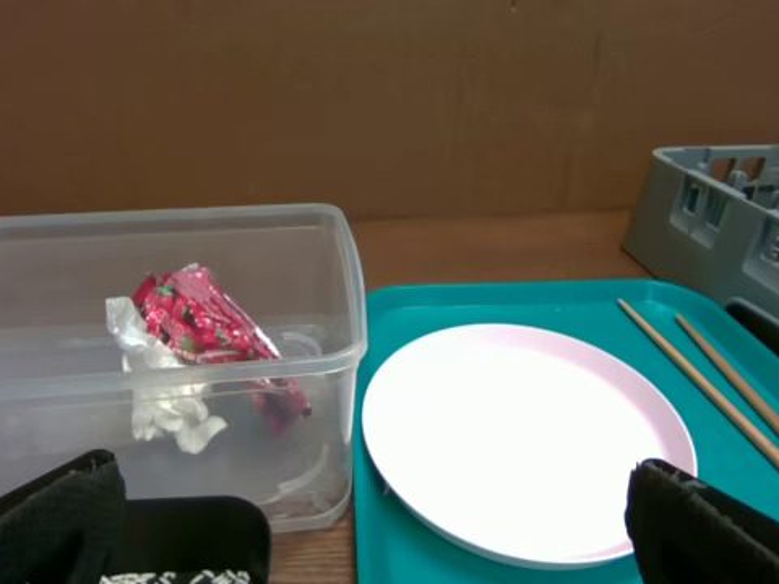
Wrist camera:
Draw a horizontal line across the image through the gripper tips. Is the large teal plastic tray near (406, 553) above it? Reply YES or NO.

NO.

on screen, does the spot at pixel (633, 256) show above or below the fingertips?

The spot at pixel (633, 256) appears above the fingertips in the shot.

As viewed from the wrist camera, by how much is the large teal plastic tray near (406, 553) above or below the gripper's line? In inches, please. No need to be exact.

About 6 inches down.

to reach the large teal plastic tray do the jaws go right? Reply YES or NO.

YES

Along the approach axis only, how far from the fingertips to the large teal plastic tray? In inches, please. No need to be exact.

About 4 inches along the axis.

